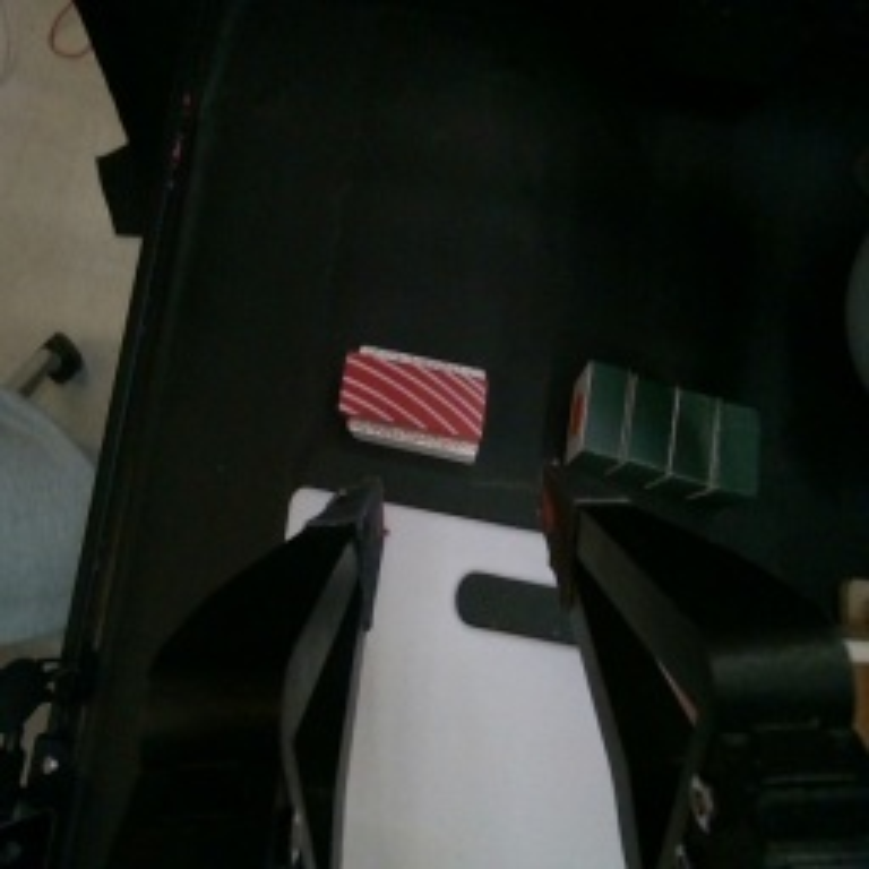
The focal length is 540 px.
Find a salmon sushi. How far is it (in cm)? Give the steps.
Position in the image: (419, 398)
Opposite edges: (342, 389), (482, 417)
Size in the image = √((482 - 342)² + (417 - 389)²) = 143 px
True size ≈ 7.5 cm
Depth = focal length × true size / size in the image = 540 × 7.5 / 143 = 28.3 cm
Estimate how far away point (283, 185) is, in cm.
33.6
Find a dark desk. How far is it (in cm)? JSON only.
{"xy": [242, 375], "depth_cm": 31.4}
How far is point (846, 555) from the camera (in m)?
0.299
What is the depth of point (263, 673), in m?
0.072
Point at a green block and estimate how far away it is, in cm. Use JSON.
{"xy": [663, 432], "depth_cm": 27.1}
